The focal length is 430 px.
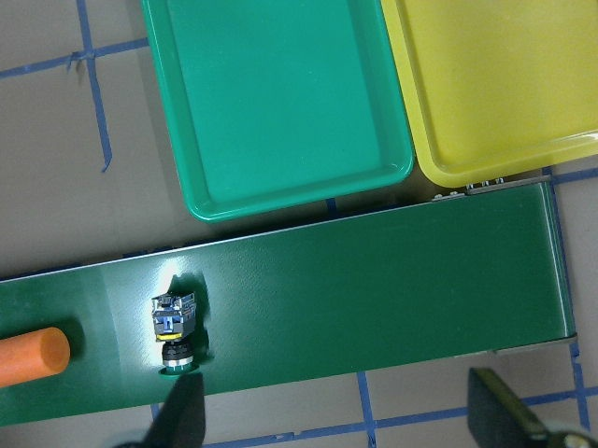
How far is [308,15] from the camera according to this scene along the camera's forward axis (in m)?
0.476

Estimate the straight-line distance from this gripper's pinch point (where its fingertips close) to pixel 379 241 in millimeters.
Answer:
269

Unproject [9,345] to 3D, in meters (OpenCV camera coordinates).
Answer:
(-0.280, 0.117, 0.415)

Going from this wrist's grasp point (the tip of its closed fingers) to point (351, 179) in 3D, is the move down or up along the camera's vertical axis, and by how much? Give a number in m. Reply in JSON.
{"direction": "up", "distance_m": 0.106}

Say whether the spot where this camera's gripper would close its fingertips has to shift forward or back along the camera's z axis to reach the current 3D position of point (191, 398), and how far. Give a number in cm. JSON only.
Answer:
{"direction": "back", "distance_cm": 2.9}

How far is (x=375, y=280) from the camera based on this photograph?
0.420m

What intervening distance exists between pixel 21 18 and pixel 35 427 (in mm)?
487

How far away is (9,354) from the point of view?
411 mm

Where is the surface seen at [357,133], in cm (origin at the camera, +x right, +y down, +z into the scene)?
(6.2, -10.0, 47.9)

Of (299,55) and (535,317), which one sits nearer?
(535,317)

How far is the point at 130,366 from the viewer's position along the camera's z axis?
1.448 feet

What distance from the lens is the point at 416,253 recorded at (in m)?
0.417

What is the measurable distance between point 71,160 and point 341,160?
31.3 cm

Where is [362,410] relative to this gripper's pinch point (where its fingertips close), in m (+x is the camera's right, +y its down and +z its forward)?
(0.058, 0.155, 0.335)

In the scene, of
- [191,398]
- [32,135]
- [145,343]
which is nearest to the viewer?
[191,398]

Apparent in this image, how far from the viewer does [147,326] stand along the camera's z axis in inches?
17.30

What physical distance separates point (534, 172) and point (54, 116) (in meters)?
0.545

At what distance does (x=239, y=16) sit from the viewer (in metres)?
0.480

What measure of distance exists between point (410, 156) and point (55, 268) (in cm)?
42.7

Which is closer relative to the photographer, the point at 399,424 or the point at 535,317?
the point at 535,317

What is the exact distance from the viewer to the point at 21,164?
1.670 ft

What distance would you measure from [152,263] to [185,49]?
0.794 feet

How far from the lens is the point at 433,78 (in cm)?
47.0

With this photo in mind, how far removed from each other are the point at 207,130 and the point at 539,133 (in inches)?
14.26

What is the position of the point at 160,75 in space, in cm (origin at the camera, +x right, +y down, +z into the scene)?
(-15.2, -16.2, 47.0)

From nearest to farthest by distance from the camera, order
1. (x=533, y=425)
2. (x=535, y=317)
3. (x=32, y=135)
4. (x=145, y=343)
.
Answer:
(x=533, y=425) → (x=535, y=317) → (x=145, y=343) → (x=32, y=135)
